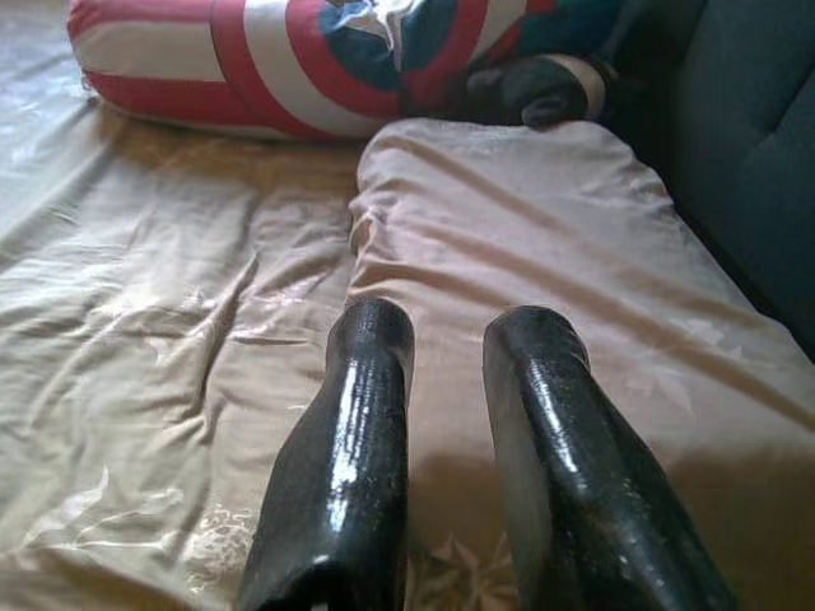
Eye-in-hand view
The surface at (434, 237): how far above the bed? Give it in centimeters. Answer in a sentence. It's 10.8 centimeters up.
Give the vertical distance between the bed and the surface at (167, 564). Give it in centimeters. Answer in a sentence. It's 0.0 centimeters up.
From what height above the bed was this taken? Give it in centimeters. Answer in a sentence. The camera is at 40.8 centimeters.
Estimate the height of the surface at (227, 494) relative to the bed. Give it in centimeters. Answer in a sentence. Its height is 0.0 centimeters.
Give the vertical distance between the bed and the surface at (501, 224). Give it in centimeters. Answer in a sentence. Its height is 11.4 centimeters.
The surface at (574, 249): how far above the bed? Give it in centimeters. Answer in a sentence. Its height is 12.6 centimeters.
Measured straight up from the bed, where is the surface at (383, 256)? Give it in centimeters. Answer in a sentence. Its height is 10.2 centimeters.
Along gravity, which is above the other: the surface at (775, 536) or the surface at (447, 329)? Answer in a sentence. The surface at (447, 329) is higher.
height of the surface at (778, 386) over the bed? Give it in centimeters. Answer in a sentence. Its height is 14.7 centimeters.
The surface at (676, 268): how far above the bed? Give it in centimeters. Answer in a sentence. It's 13.6 centimeters up.
